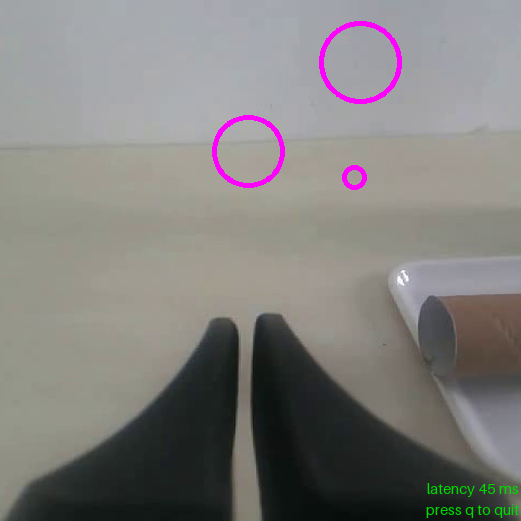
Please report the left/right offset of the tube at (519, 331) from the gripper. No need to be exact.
Right 15 cm.
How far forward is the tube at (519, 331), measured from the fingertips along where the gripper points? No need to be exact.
Roughly 16 cm.
